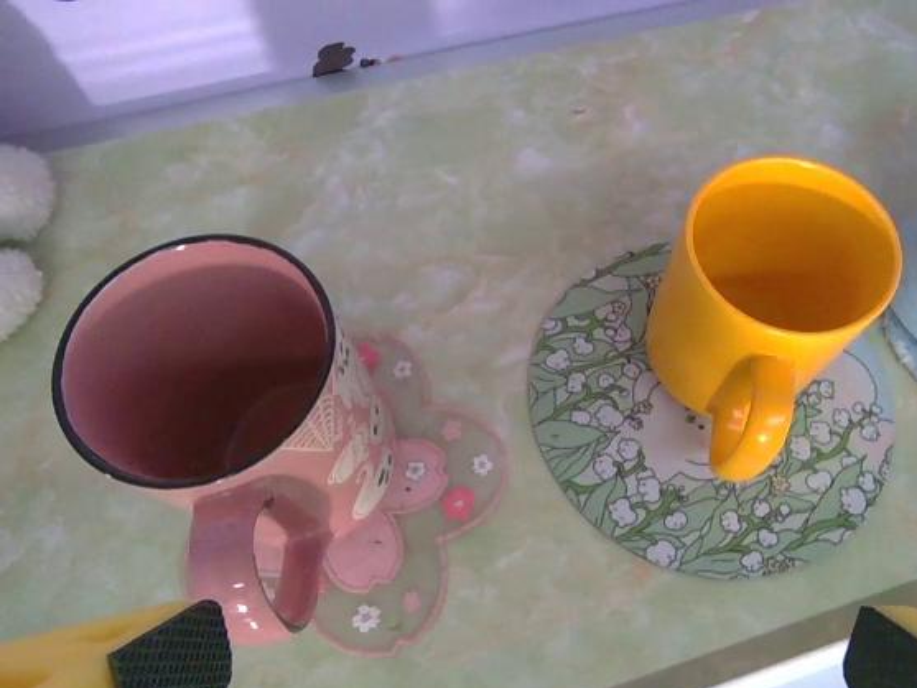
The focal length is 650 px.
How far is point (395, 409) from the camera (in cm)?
32.0
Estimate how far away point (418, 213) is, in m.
0.37
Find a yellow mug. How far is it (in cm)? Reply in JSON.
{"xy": [784, 267], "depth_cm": 30.1}
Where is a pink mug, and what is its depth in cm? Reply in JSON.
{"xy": [214, 390], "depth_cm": 27.3}
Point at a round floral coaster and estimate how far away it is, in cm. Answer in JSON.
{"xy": [623, 448], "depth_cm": 31.1}
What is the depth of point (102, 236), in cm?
36.1
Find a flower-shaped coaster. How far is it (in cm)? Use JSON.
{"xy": [382, 593], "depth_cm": 28.6}
